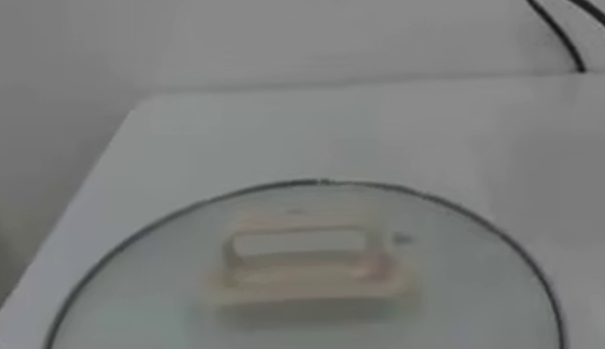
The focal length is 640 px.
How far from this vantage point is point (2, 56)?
24.81 inches

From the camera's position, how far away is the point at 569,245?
39.3 centimetres

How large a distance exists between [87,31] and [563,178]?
0.444 meters

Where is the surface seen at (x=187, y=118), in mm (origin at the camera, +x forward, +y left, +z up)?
(596, 104, 50)

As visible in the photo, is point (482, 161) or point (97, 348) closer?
point (97, 348)

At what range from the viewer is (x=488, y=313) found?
0.338 m

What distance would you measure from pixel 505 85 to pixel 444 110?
0.292ft

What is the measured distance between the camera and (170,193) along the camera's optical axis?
0.483m

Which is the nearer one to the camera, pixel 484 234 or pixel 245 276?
pixel 245 276

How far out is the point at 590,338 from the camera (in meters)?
0.321

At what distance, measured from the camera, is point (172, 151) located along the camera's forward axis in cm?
54.3

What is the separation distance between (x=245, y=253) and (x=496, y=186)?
213mm

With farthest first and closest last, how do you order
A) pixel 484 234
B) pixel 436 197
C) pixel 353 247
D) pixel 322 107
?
pixel 322 107, pixel 436 197, pixel 484 234, pixel 353 247

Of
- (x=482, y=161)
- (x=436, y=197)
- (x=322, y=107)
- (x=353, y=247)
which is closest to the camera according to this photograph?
(x=353, y=247)

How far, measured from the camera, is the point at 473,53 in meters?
0.628

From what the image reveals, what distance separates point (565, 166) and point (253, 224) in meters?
0.275

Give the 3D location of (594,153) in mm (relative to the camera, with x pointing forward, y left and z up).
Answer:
(492, -232, 17)

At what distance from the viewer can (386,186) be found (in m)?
0.462

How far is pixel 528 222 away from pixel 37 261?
1.070ft

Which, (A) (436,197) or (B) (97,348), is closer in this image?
(B) (97,348)

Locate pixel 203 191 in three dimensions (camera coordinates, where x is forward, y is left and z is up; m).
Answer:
(0.482, 0.073, -0.014)

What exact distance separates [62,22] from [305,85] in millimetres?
231

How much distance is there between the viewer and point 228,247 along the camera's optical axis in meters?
0.334
